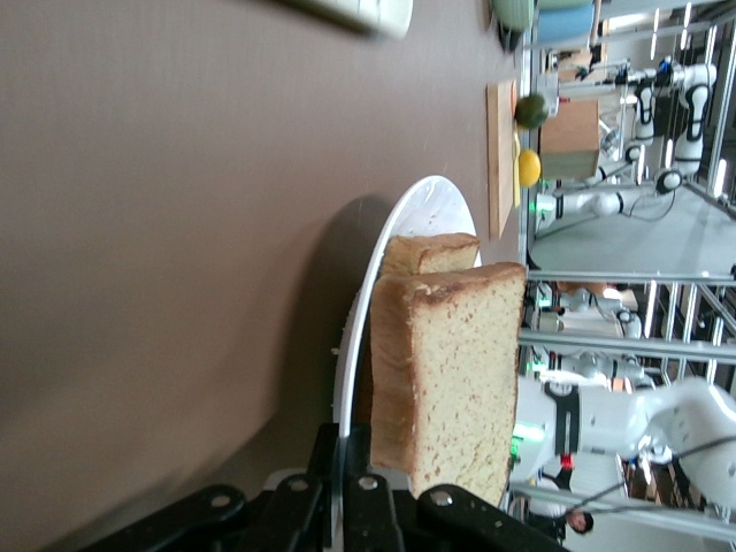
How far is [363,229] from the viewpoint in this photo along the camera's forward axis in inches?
9.48

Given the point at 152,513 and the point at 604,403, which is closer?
the point at 152,513

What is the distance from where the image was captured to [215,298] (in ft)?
0.44

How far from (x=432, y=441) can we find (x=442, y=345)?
0.04 metres

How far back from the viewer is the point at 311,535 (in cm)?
11.0

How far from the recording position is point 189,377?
12.6 cm

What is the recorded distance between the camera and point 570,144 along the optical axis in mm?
2570

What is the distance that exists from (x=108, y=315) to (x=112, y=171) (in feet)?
0.11

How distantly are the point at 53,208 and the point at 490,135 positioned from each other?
0.68m

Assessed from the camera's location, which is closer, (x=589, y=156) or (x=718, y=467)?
(x=718, y=467)

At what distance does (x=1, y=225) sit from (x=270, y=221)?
86 millimetres

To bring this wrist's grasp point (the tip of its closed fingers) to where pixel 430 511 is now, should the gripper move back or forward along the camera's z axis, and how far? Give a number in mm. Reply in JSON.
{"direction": "back", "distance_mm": 60}

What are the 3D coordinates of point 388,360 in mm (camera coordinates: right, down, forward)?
(6, 30, 167)

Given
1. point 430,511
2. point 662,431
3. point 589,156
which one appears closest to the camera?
point 430,511

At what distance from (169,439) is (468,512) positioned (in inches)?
3.14

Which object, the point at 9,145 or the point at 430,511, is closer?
the point at 9,145

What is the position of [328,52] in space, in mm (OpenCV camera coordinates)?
(-19, -102, 197)

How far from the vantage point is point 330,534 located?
5.20 inches

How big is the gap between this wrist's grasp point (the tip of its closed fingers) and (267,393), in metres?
0.04

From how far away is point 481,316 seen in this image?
205mm

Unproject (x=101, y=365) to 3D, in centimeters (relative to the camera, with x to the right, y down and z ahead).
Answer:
(-6.2, 1.9, 10.1)

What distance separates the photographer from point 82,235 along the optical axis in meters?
0.10

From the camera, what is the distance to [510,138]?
82.3 cm

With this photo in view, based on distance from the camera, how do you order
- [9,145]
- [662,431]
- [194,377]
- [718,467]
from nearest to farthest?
[9,145], [194,377], [718,467], [662,431]

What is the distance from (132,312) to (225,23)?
0.299 feet

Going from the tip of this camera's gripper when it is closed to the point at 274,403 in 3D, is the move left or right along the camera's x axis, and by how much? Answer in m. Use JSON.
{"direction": "left", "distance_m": 0.026}

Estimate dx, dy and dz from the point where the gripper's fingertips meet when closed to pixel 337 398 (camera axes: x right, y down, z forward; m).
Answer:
(-0.004, -0.013, 0.022)
